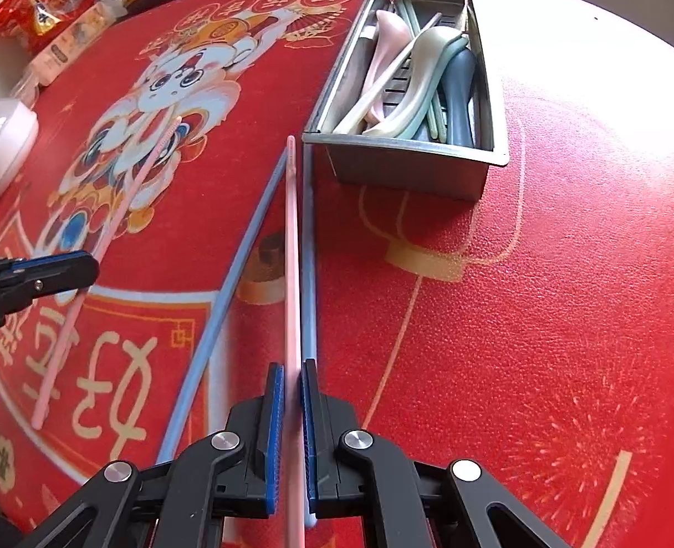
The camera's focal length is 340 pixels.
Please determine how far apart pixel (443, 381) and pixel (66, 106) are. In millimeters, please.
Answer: 631 mm
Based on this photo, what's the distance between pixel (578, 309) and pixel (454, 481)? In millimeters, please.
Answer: 124 mm
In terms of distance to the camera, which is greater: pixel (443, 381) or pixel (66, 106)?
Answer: pixel (66, 106)
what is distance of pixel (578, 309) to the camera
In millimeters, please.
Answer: 138 mm
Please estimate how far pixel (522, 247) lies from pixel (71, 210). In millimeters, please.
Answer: 358 mm
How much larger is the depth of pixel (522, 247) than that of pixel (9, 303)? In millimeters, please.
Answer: 55 mm
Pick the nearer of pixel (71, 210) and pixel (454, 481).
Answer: pixel (454, 481)
